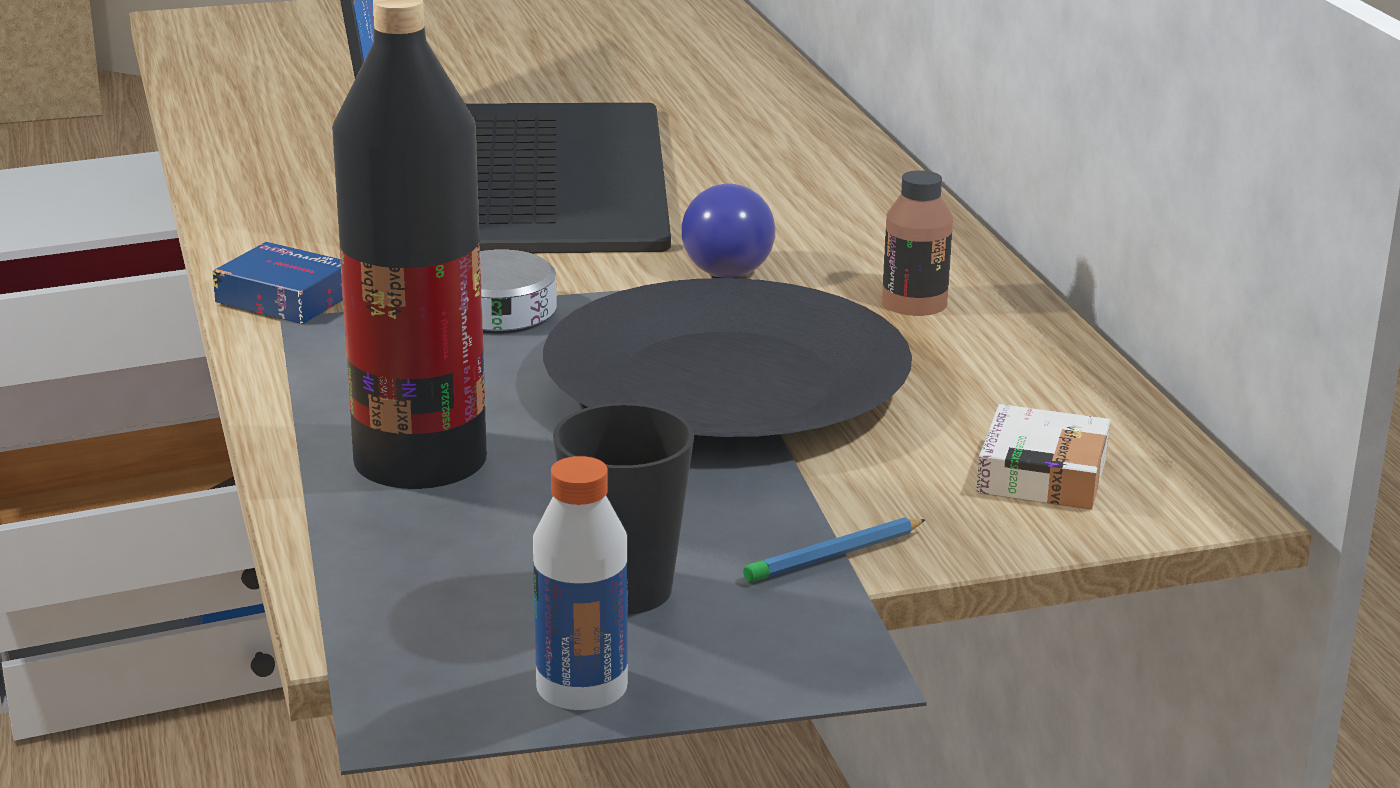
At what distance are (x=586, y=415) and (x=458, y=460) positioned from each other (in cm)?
16.0

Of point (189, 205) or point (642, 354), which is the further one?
point (189, 205)

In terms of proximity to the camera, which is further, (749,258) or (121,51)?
(121,51)

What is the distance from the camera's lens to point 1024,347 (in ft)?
5.484

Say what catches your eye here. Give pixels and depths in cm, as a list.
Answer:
- plate (730,355): 163.8 cm
- bottle (580,590): 120.6 cm

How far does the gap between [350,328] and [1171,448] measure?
0.554 meters

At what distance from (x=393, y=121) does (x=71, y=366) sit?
3.574ft

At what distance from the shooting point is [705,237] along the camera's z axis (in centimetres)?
173.9

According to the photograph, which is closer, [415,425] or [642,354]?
[415,425]

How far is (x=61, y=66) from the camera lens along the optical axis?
4.317 metres

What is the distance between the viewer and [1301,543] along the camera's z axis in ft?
4.704

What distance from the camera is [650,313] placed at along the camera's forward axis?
1.679m

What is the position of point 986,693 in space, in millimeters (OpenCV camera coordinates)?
(260, 271, 2052)

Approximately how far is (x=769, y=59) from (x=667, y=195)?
0.387m

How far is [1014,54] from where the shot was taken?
1829mm

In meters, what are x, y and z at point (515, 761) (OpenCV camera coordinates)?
(-0.205, 0.407, 2.510)

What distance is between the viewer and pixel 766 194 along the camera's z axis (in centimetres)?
194.1

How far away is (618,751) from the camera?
8.298ft
